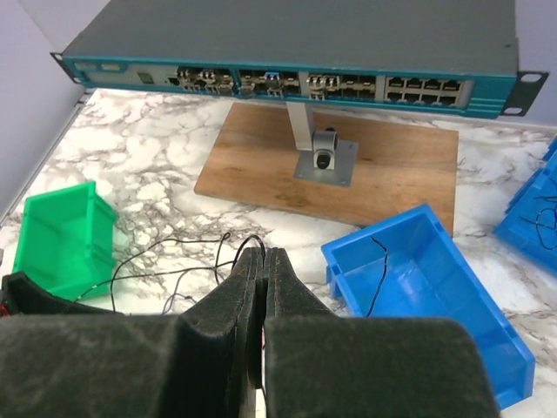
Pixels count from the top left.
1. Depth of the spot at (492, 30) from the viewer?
272 mm
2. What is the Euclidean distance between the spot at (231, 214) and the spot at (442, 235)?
338 mm
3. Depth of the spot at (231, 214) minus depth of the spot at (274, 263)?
479 mm
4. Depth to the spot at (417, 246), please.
492 mm
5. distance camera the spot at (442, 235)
420 mm
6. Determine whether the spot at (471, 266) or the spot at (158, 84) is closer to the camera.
the spot at (158, 84)
